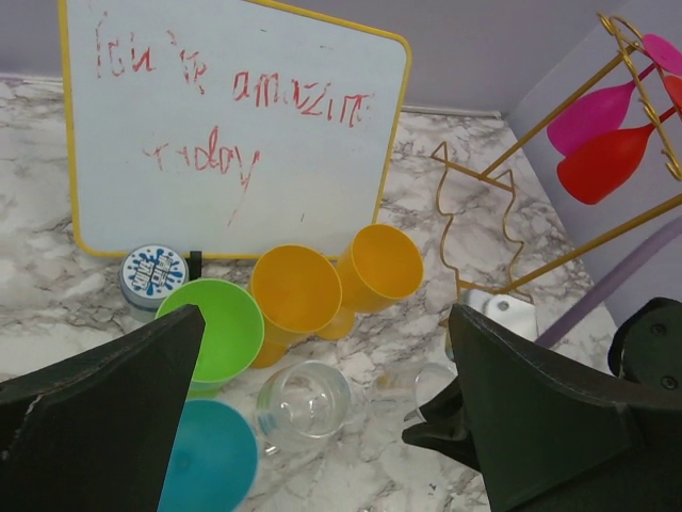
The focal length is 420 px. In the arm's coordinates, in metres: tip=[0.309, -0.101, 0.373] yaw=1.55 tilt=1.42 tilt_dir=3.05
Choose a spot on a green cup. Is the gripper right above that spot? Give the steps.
Green cup: pixel (236, 328)
Going straight down, the gripper lands at: (226, 412)
Gap right in the picture: about 0.005 m
Gap up in the picture: about 0.081 m
Picture right, in the arm's axes = (cos(yaw), sin(yaw)) = (cos(1.55), sin(1.55)) = (0.021, 1.000)
Picture up, in the arm's axes = (-sin(yaw), cos(yaw)) = (-1.000, 0.021)
Move = gap right * picture right + gap up * picture up = 0.005 * (0.021, 1.000) + 0.081 * (-1.000, 0.021) = (-0.081, 0.007) m
Target = tip + move = (0.309, -0.101) + (-0.081, 0.007) = (0.228, -0.094) m
Length of the move = sqrt((-0.081)^2 + 0.007^2) = 0.081 m
Lined up (within 0.02 m)? 0.081 >= 0.02, so no
